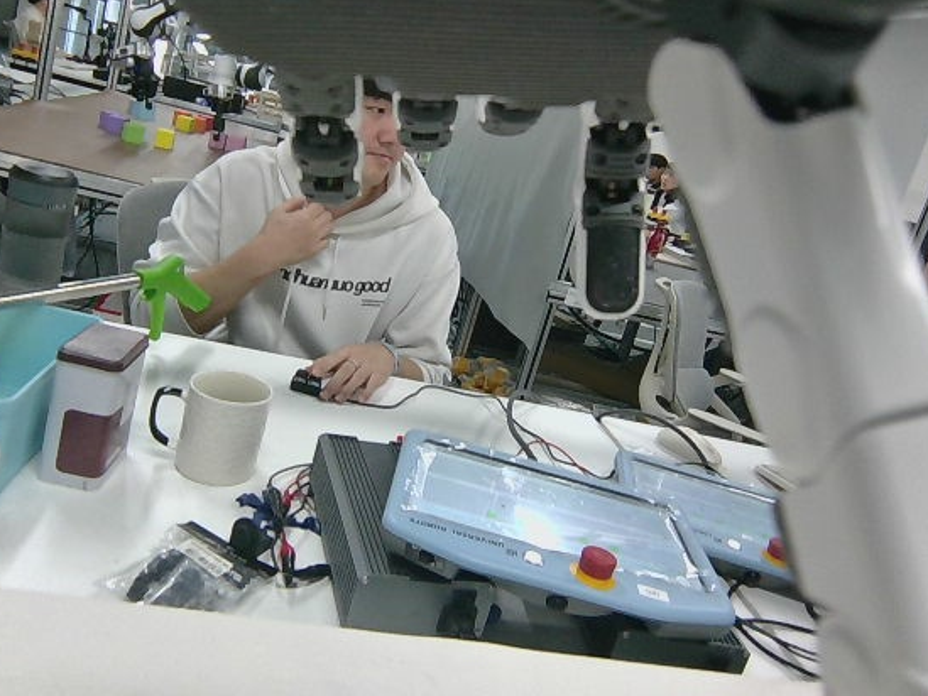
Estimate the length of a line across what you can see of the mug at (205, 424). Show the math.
Real span ≈ 11.3 cm
Edge pixels: (192, 478), (219, 370)
Span in pixels = √((219 - 192)² + (478 - 370)²) = 111 px
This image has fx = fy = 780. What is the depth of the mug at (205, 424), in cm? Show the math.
Depth = focal length × real span / span in pixels = 780 × 11.3 / 111 = 79.4 cm
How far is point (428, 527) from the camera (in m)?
0.62
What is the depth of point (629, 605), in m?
0.61
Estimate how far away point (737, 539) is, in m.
0.86
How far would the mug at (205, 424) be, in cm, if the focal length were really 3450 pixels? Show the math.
Depth = focal length × real span / span in pixels = 3450 × 11.3 / 111 = 351.2 cm
